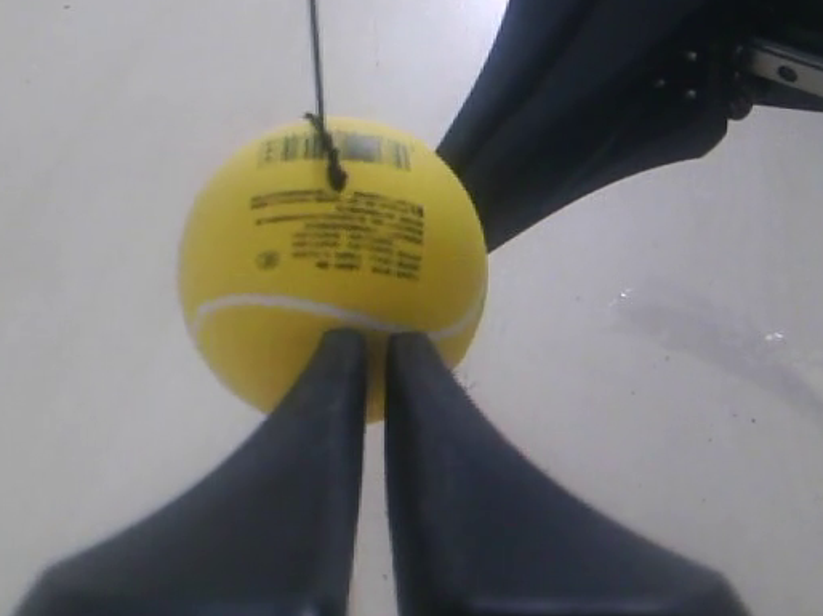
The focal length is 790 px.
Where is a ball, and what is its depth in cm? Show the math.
Position in the image: (333, 260)
Opposite edges: (180, 292), (478, 219)
Apparent size = sqrt((478 - 180)**2 + (292 - 219)**2) = 307 px
Physical size ~ 5.3 cm
Distance from the camera = focal length * physical size / apparent size = 790 * 5.3 / 307 = 13.6 cm
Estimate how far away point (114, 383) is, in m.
0.333
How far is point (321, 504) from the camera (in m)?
0.069
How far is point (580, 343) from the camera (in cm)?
33.4
